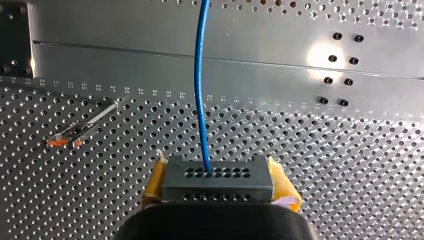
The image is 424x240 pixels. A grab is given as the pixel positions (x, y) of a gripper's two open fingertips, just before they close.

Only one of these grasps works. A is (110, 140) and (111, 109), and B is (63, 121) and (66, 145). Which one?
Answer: B

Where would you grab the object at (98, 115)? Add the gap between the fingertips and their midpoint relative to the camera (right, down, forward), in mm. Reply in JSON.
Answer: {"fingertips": [[41, 136], [106, 133]], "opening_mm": 67, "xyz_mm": [-144, 7, 312]}

